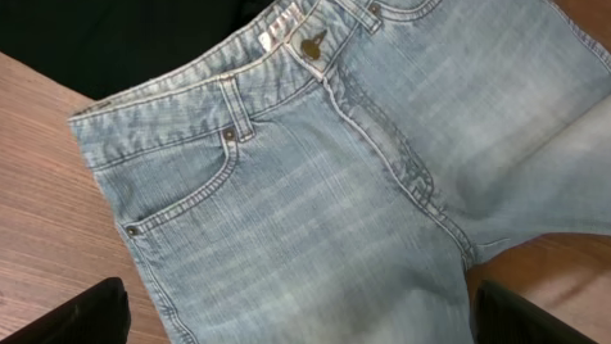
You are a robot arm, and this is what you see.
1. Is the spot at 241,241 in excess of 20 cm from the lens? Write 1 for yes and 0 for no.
1
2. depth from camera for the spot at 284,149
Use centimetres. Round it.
32
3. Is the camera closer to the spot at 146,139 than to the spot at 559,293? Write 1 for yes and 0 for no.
1
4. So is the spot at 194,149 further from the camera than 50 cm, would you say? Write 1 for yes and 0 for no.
0
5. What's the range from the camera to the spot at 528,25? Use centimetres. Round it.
34
